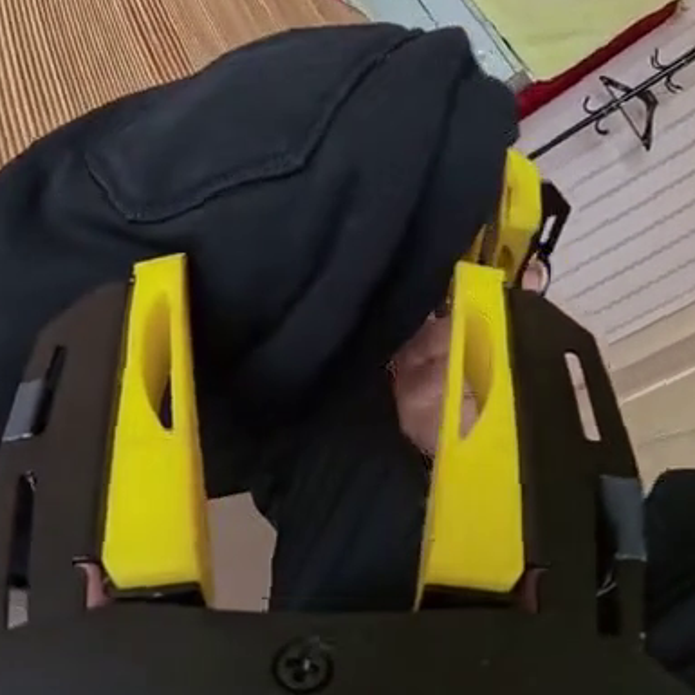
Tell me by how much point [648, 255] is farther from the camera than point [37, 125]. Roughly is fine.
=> 194 cm
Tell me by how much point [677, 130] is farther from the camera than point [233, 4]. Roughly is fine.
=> 131 cm
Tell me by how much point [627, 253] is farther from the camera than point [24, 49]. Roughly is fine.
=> 199 cm
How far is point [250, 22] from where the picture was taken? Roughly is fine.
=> 76 cm
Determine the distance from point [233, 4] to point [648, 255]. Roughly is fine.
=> 233 cm
